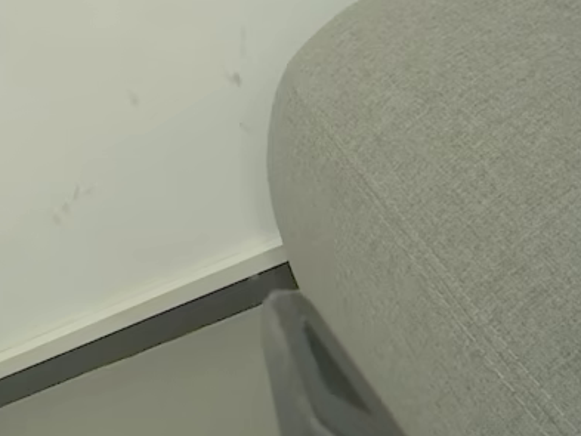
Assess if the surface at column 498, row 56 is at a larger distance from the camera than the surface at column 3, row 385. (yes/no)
no
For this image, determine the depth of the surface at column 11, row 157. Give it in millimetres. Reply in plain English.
The depth is 631 mm.
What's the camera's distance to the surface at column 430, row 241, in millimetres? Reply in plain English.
322 mm.
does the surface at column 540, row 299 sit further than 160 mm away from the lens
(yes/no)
yes
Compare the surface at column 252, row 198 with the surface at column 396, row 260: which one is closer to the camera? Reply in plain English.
It's the surface at column 396, row 260.
